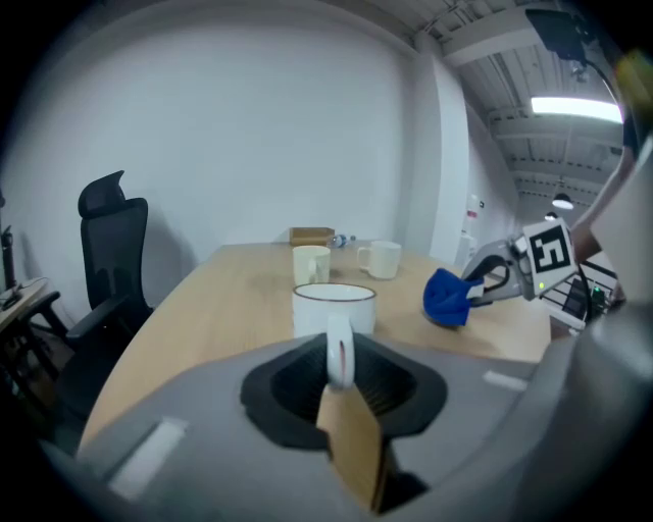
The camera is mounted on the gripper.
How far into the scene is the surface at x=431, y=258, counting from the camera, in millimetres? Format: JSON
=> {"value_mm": 659}
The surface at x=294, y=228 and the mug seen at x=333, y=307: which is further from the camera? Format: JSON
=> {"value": "surface at x=294, y=228"}
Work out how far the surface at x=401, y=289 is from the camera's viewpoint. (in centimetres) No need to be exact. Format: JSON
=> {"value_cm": 37}
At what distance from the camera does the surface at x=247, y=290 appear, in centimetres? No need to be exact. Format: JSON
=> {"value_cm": 32}
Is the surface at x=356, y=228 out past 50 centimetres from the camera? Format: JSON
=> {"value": true}
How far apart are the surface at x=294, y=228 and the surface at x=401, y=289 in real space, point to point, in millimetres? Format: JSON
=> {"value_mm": 602}
